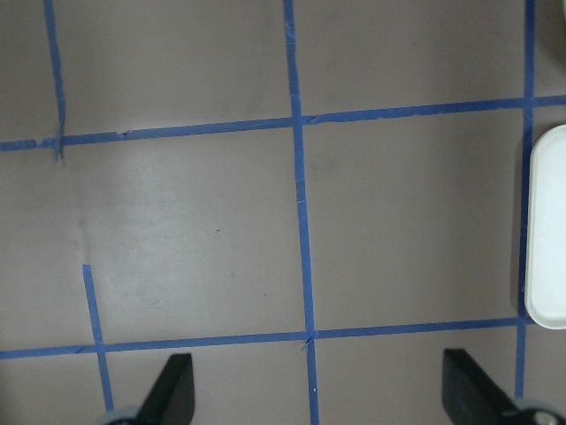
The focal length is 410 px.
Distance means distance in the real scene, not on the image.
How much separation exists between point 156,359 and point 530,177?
0.461 meters

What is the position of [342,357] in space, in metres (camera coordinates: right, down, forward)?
(0.067, 0.167, 0.475)

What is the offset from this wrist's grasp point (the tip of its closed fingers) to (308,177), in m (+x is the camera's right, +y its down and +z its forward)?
(0.013, -0.095, 0.279)

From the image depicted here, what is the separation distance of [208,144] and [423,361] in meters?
0.344

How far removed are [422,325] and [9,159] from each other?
0.490 meters

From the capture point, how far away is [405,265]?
1.488ft

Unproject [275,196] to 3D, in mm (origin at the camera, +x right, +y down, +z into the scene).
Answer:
(-10, -18, 443)

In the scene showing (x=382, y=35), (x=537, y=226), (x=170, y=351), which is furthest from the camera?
(x=170, y=351)

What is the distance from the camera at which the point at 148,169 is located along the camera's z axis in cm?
44.1

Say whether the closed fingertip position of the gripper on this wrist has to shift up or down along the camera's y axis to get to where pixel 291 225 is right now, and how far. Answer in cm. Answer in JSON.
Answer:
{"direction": "up", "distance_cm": 4.4}

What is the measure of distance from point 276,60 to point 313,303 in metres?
0.264

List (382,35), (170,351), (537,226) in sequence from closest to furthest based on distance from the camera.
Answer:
1. (382,35)
2. (537,226)
3. (170,351)

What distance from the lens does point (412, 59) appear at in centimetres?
41.6

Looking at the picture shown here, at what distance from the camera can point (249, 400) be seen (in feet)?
1.598

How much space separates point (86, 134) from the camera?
1.430 ft

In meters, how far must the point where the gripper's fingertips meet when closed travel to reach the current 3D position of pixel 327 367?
0.342

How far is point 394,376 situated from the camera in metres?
0.477

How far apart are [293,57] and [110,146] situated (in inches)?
8.38

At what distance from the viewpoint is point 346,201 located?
443mm

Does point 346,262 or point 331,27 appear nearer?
point 331,27

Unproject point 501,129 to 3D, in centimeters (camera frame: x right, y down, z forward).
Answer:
(22.5, -8.6, 42.6)

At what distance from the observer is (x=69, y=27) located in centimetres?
41.7

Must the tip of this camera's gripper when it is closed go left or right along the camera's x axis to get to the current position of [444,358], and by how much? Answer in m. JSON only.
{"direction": "right", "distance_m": 0.044}

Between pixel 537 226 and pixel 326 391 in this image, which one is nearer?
pixel 537 226

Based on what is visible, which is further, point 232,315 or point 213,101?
point 232,315

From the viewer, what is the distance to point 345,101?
0.424m

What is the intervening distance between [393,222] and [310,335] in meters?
0.158
